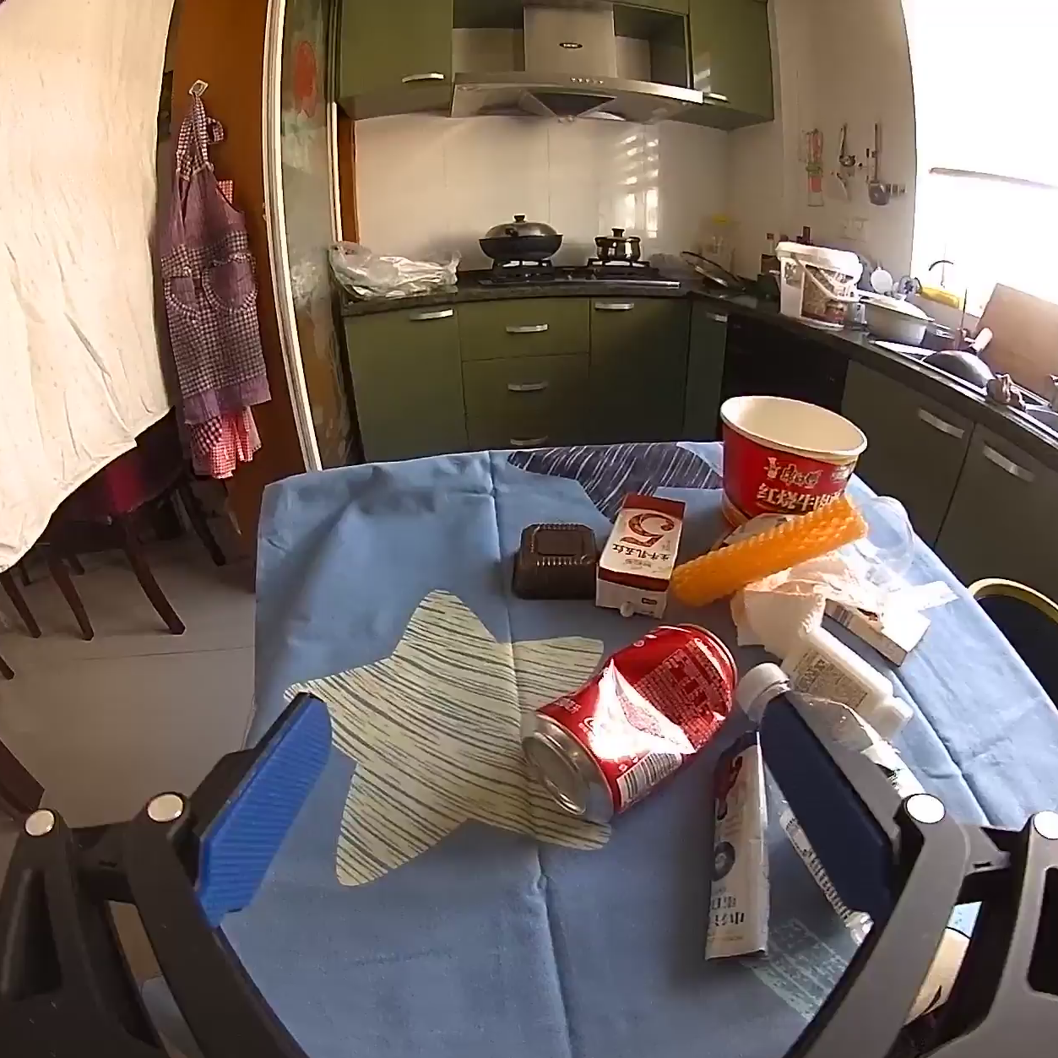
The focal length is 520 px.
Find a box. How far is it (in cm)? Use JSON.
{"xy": [641, 550], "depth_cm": 37.3}
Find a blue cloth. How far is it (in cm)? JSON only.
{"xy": [505, 962], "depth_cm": 17.6}
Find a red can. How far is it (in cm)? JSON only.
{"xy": [603, 745], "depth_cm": 21.2}
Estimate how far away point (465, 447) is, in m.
1.909
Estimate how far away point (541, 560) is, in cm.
37.8
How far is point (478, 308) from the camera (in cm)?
162.3
